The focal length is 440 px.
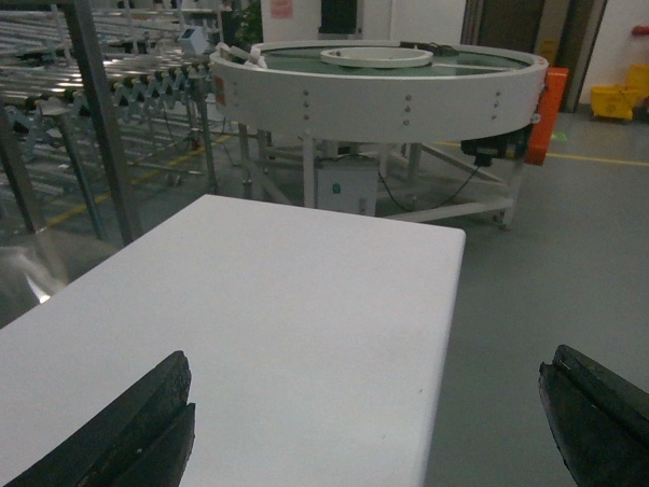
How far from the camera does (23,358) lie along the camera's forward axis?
0.460 m

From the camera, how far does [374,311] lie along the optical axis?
20.47 inches

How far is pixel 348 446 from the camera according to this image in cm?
35.7

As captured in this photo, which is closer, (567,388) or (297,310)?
(567,388)

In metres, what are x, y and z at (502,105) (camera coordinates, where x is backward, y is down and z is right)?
(-1.725, -0.547, 0.704)

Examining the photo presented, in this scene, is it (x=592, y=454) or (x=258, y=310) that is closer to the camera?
(x=592, y=454)

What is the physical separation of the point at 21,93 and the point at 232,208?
135.4 cm

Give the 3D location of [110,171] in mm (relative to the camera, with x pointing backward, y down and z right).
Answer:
(-1068, -173, -515)

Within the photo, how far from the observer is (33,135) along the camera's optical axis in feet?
5.011

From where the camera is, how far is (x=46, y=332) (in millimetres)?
498

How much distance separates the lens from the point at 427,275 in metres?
0.588

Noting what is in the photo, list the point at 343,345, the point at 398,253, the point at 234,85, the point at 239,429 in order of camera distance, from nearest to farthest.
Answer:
the point at 239,429 → the point at 343,345 → the point at 398,253 → the point at 234,85

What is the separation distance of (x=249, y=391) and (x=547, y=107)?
6.642 feet

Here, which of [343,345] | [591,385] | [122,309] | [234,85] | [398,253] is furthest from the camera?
[234,85]

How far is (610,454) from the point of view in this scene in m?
0.080

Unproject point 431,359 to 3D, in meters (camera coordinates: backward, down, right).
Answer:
(-0.446, 0.121, 0.111)

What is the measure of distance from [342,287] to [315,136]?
122.0cm

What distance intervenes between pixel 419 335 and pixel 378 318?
0.175 ft

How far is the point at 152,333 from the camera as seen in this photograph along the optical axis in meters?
0.496

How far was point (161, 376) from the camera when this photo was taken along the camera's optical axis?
0.087 meters

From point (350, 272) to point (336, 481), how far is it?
0.306 m

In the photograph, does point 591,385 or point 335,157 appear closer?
point 591,385

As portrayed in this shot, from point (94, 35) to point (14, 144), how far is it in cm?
46.9
